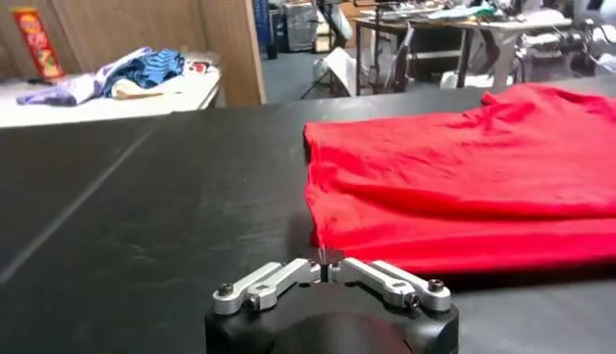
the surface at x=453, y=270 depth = 22.3cm
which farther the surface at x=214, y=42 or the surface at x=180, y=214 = The surface at x=214, y=42
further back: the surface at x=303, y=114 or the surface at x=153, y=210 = The surface at x=303, y=114
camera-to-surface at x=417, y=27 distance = 198.5cm
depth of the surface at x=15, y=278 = 25.2cm
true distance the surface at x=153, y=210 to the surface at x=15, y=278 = 11.5cm
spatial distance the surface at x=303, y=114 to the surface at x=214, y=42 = 84.0cm
